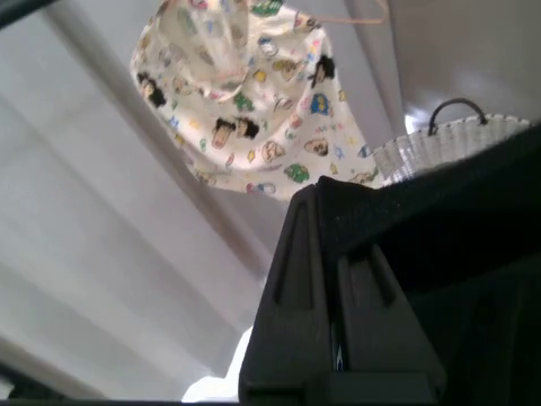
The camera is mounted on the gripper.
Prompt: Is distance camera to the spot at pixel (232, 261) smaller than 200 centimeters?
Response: Yes

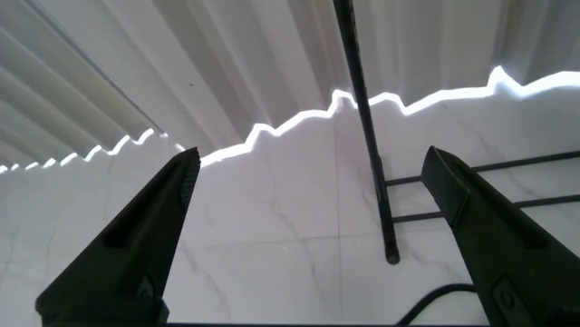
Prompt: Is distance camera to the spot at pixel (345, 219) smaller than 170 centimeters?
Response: Yes

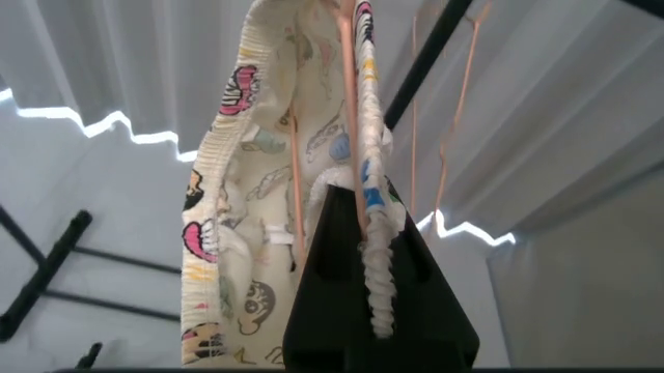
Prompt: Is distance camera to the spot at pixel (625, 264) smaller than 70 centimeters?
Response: No

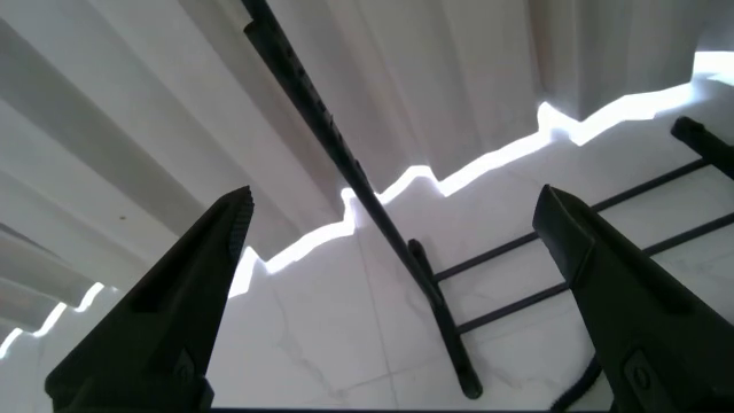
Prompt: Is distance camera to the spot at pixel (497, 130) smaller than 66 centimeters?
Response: No

